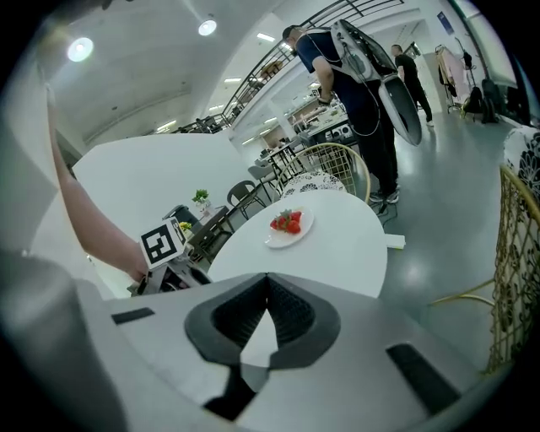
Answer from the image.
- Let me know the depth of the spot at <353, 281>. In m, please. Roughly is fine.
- The spot at <353, 281> sits about 0.15 m away.
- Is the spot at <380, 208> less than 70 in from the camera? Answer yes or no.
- yes
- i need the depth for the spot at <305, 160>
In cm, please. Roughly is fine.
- The depth is 305 cm.
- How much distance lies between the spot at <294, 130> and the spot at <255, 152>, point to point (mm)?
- 1745 mm or so.
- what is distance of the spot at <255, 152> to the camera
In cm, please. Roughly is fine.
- The spot at <255, 152> sits about 481 cm away.
